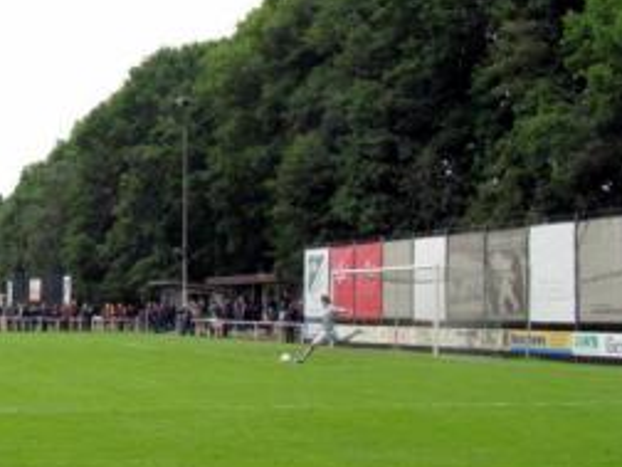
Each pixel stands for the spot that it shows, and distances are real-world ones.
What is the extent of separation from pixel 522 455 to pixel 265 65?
187ft

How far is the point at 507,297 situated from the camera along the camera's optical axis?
41.7 metres

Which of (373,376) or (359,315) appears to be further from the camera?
(359,315)

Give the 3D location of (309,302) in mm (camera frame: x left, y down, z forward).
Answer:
(66, 2619, 53965)

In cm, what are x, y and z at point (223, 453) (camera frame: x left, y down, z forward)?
(89, 224, 1439)

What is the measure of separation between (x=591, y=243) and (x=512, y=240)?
3.90 metres

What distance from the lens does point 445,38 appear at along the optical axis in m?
57.3

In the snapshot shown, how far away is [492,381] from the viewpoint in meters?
28.2

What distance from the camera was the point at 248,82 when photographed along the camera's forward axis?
72961 millimetres

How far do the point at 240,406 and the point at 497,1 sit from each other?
36659 millimetres

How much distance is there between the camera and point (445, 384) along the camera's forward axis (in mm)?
26955

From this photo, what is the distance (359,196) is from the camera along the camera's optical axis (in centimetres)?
5998

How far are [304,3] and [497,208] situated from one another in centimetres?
2151

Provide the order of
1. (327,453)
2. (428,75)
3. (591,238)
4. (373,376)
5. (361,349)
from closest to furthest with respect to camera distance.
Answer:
(327,453), (373,376), (591,238), (361,349), (428,75)

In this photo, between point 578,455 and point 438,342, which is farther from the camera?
point 438,342

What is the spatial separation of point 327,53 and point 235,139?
8.89 m

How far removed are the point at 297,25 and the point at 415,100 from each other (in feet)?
40.6

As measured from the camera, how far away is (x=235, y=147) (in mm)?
73464

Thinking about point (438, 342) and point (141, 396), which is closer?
point (141, 396)

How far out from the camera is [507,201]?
1995 inches

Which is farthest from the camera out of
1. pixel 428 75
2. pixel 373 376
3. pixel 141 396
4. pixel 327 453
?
pixel 428 75

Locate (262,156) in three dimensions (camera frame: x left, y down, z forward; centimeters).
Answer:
(239, -378, 7012)

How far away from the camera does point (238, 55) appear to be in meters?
73.6
